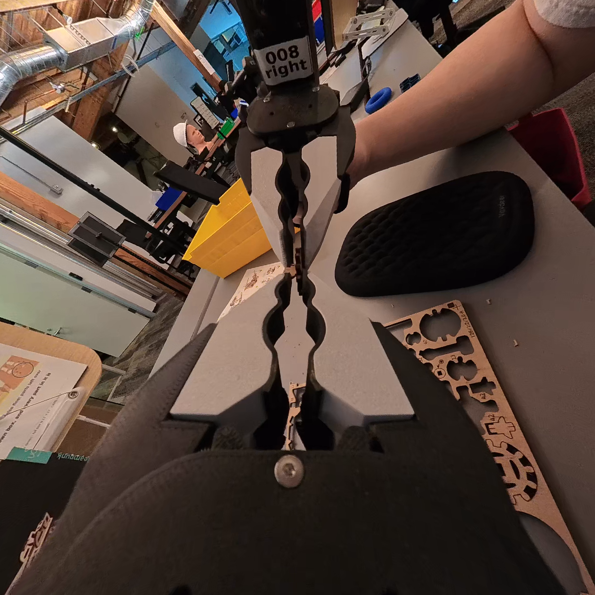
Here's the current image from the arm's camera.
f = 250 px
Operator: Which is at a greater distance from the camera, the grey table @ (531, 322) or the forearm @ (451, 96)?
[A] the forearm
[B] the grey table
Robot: A
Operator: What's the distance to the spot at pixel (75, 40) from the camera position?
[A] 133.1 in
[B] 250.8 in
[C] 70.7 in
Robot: A
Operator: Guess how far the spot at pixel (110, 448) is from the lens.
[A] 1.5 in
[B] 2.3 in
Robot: B
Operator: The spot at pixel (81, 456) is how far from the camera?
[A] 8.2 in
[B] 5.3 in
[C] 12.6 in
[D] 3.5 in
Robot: C
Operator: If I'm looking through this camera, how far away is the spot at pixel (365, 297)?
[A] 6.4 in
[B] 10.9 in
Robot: B
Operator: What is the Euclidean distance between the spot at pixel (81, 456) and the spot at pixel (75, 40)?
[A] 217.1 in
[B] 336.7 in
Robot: A
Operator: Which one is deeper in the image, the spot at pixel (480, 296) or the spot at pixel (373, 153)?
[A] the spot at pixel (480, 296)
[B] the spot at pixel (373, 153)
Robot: B
